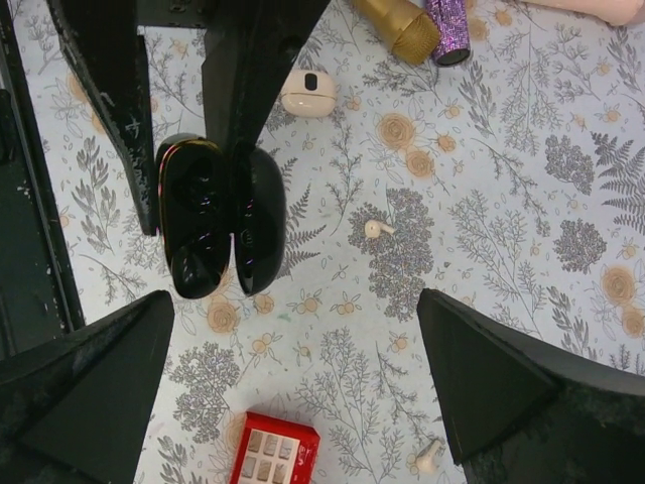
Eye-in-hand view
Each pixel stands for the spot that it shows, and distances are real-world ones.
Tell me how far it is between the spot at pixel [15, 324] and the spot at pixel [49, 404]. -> 354 mm
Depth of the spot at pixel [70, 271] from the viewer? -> 371 mm
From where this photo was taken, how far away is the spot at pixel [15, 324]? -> 353 mm
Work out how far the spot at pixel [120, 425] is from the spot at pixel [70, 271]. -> 319 mm
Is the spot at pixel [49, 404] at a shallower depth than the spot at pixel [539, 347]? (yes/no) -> Yes
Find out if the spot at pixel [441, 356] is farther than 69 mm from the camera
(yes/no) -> Yes
